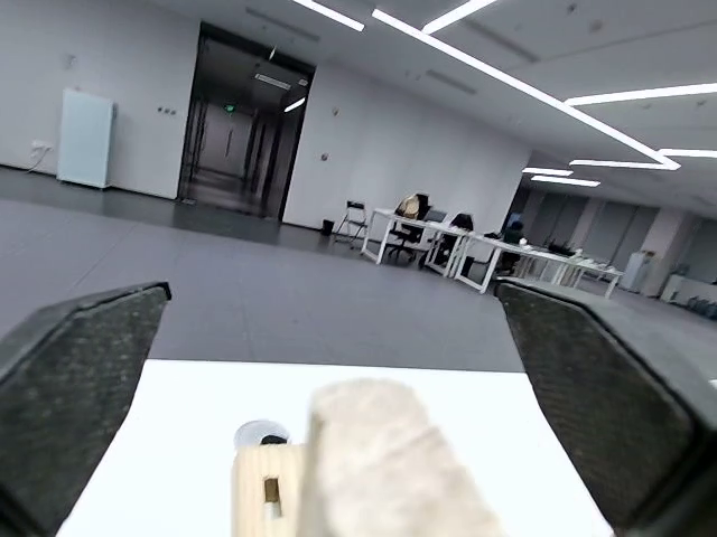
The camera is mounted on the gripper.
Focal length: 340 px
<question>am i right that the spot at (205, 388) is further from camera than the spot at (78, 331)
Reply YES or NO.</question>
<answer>YES</answer>
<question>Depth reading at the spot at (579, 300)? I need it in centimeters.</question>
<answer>7.6</answer>
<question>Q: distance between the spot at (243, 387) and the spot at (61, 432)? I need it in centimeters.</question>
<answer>37.3</answer>
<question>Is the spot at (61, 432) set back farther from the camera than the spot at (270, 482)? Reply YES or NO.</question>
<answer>NO</answer>
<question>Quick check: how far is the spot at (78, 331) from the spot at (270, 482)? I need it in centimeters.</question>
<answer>25.3</answer>
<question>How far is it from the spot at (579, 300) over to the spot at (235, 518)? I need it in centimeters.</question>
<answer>27.6</answer>
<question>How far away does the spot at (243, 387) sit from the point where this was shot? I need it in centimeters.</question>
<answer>41.9</answer>
